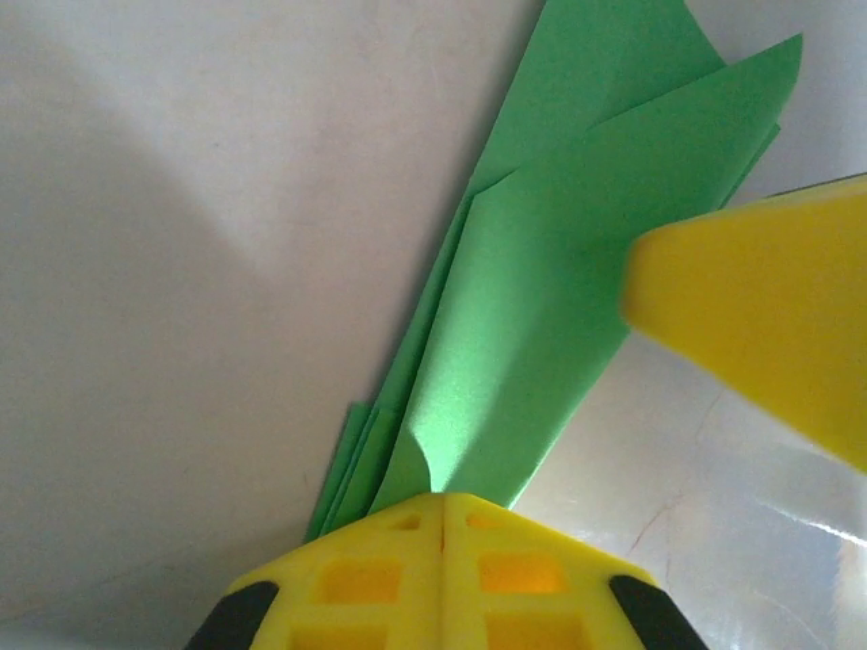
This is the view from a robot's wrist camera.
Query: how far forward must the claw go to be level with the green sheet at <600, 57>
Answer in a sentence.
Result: The green sheet at <600, 57> lies ahead of the gripper tips, along the gripper axis, by 4.2 cm.
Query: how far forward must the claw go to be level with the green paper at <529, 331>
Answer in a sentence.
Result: The green paper at <529, 331> lies ahead of the gripper tips, along the gripper axis, by 1.9 cm.
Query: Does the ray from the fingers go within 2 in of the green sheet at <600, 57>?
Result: no
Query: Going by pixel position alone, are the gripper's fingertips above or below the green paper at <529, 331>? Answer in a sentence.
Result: In the picture, the gripper's fingertips are below the green paper at <529, 331>.
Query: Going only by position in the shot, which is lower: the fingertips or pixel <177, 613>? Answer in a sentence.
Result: Pixel <177, 613> is lower in the shot.
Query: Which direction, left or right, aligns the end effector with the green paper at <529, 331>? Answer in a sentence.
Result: Relative to my fingers, the green paper at <529, 331> is on my right.
